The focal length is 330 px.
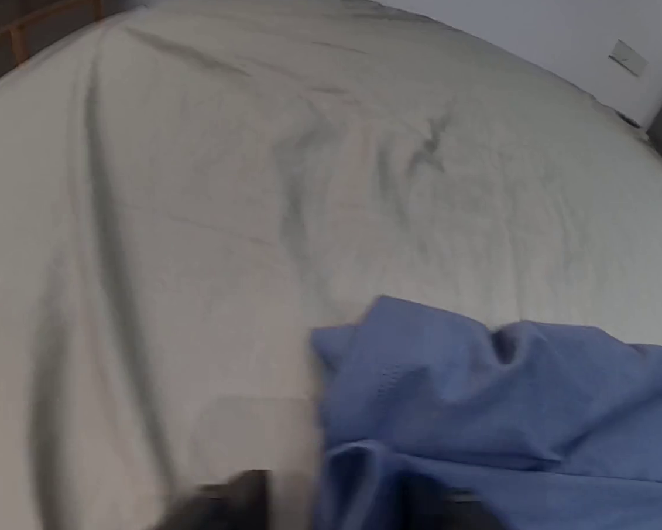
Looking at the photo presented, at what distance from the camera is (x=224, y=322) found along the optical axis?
0.142 meters

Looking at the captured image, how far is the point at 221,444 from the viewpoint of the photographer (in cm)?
10.9

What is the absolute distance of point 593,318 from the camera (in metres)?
0.181

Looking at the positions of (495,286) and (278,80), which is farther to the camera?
(278,80)

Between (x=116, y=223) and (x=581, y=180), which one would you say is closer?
(x=116, y=223)

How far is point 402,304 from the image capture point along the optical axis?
0.156 m

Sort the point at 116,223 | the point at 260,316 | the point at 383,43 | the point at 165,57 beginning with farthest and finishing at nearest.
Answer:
the point at 383,43 → the point at 165,57 → the point at 116,223 → the point at 260,316

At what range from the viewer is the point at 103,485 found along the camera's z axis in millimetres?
89

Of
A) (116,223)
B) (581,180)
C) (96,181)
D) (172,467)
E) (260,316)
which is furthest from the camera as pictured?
(581,180)

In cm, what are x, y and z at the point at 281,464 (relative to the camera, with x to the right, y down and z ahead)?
(-1.9, 7.4, 10.8)

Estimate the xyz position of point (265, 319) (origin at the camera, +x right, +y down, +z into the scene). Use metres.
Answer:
(-0.030, 0.024, 0.146)

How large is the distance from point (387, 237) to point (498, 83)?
1.776 ft

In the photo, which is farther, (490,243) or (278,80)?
(278,80)

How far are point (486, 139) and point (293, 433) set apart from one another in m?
0.333

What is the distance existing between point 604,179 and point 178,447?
54.3 centimetres

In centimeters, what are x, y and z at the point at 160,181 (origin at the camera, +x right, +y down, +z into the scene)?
(-10.9, -5.8, 19.7)

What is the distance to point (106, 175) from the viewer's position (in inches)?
7.80

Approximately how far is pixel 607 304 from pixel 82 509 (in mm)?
335

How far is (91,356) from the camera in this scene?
0.120 meters

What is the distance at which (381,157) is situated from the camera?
245 millimetres

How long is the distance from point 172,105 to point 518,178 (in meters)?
0.320

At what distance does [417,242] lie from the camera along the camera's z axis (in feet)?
0.628

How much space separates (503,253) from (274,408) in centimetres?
17.0
